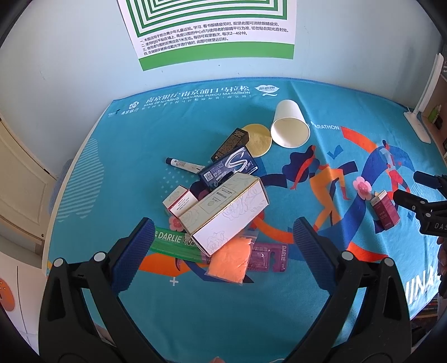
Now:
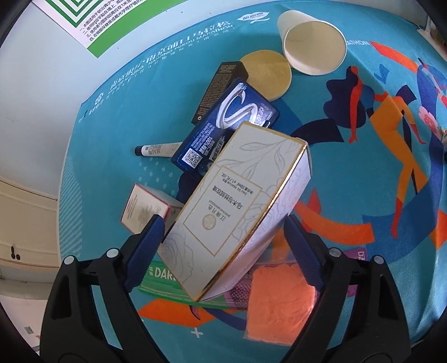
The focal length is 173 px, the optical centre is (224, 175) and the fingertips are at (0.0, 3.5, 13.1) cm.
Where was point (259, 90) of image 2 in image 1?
[250, 150]
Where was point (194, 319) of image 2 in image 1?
[175, 270]
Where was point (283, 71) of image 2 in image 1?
[266, 141]
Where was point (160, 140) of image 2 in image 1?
[185, 159]
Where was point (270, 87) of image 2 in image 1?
[256, 149]
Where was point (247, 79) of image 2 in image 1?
[246, 143]
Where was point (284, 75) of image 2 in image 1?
[266, 144]
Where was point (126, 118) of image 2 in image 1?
[160, 134]
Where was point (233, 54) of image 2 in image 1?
[243, 119]
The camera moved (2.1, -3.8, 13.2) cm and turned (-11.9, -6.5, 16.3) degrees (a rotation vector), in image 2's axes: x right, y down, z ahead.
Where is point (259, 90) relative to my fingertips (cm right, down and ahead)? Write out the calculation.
Same point in image 1: (250, 150)
Lens distortion: too large to triangulate
Estimated depth ≈ 16.2 cm
Right of the camera ≈ 3.5 cm
Down from the camera ≈ -8.8 cm
Offset = (right, down, depth) - fingertips = (3.5, -8.8, 16.2) - (0.0, 3.5, 13.1) = (3.5, -12.3, 3.1) cm
If I closed now, would that point be between the fingertips? no
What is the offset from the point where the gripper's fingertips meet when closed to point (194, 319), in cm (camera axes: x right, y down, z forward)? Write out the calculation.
Same point in image 1: (175, 270)
Lens distortion: too large to triangulate
Estimated depth ≈ 12.6 cm
Right of the camera ≈ -3.1 cm
Down from the camera ≈ 14.4 cm
Offset = (right, down, depth) - fingertips = (-3.1, 14.4, 12.6) - (0.0, 3.5, 13.1) = (-3.1, 10.9, -0.5) cm
If I closed now, would that point be between the fingertips? no
